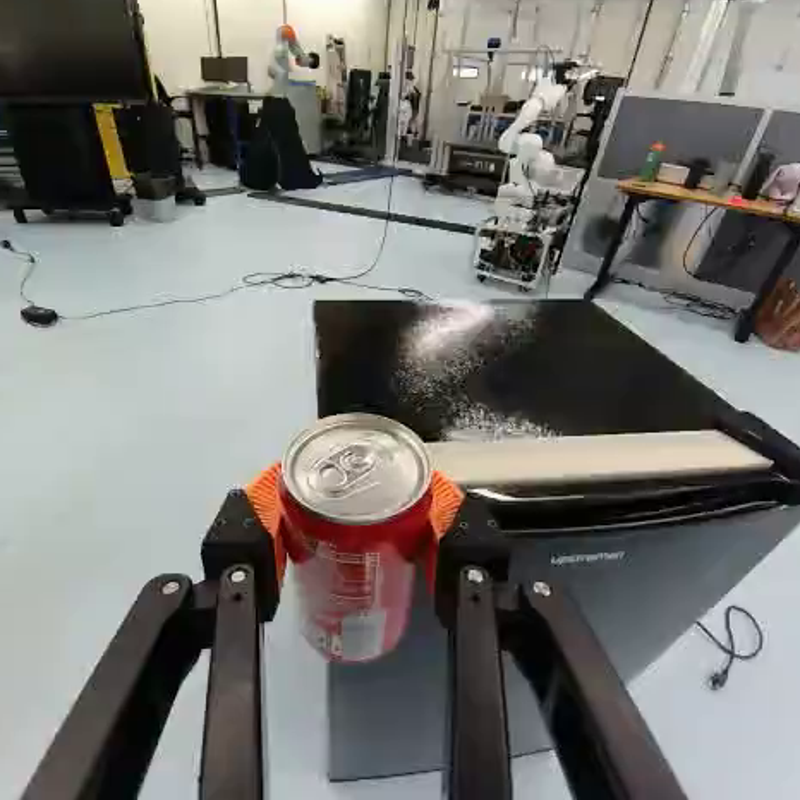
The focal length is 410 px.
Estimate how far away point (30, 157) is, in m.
3.302
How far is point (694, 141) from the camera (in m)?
2.588
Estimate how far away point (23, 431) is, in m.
1.475
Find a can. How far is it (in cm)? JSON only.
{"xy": [356, 469], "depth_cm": 15.6}
